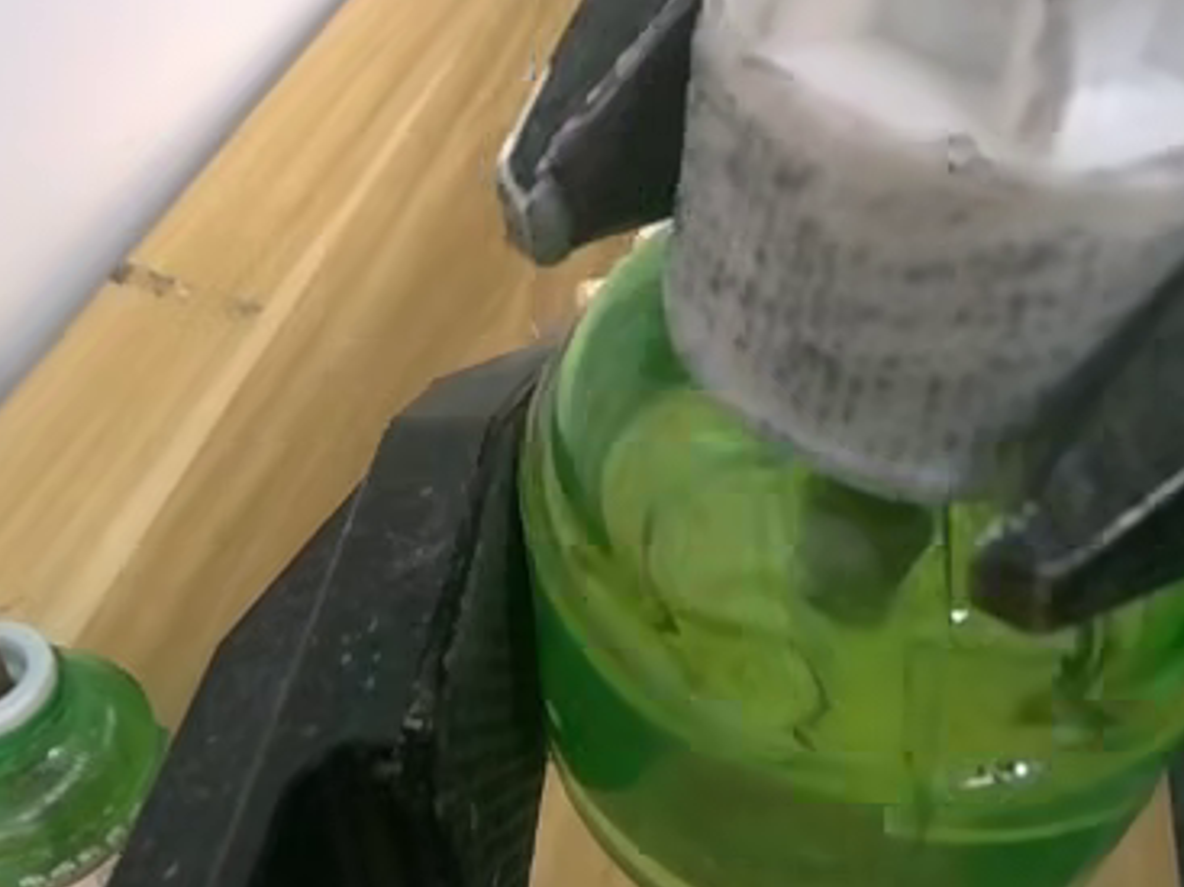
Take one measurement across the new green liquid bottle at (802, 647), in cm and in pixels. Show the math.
Physical size ≈ 3.9 cm
Edge pixels: (519, 492), (1127, 826)
Size in pixels = √((1127 - 519)² + (826 - 492)²) = 694 px
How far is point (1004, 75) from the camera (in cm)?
5.5
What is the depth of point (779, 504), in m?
0.062
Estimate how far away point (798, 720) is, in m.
0.063
